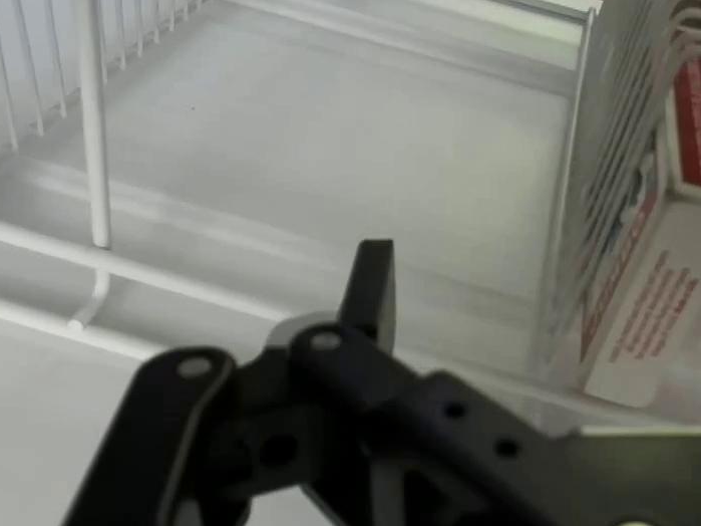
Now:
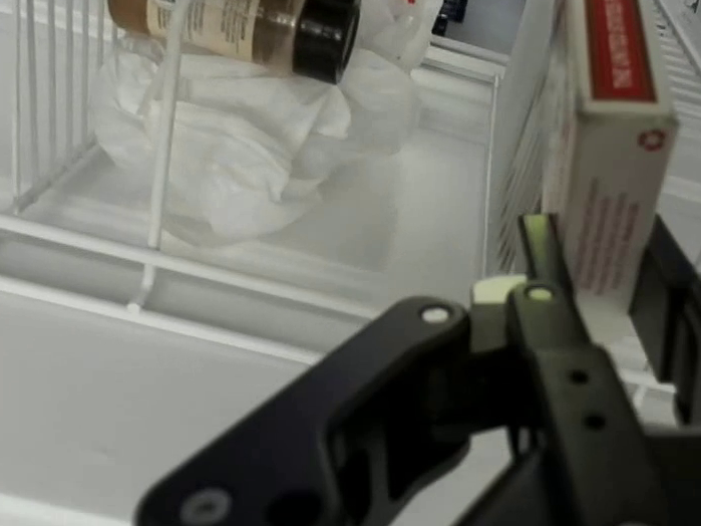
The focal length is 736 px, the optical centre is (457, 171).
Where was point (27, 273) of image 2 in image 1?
hidden
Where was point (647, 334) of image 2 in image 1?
on the gripper
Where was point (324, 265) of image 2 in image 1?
out of view
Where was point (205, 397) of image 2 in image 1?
out of view
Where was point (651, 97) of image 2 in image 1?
moved
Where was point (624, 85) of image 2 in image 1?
moved
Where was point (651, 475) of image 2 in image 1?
on the gripper
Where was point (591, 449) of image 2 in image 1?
on the gripper
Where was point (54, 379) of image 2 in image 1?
out of view
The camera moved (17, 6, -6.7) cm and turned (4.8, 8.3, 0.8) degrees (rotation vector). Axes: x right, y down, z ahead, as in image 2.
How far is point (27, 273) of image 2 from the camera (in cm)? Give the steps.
Match in image 1: hidden, so can't triangulate
Depth ≈ 27.7 cm
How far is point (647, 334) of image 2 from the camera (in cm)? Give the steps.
Match in image 1: it moves with the camera, so can't triangulate
Depth ≈ 15.1 cm
